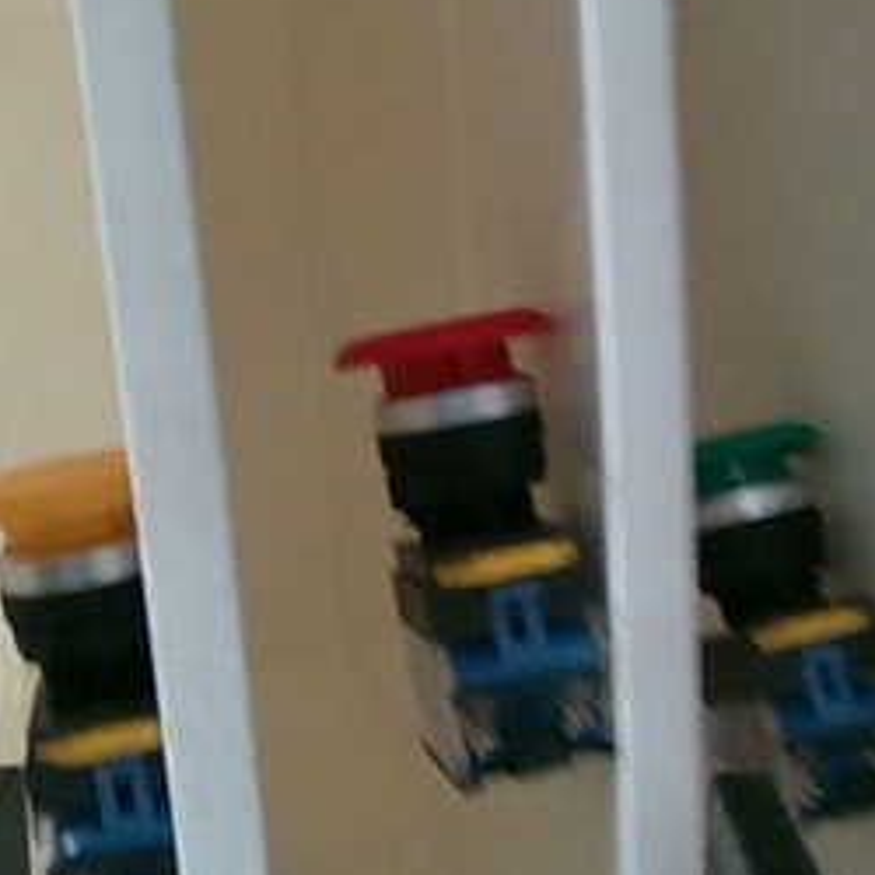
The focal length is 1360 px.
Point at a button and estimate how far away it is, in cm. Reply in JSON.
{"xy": [57, 516], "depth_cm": 22.3}
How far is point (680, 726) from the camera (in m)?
0.20
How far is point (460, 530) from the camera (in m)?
0.23
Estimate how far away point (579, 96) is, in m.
0.19
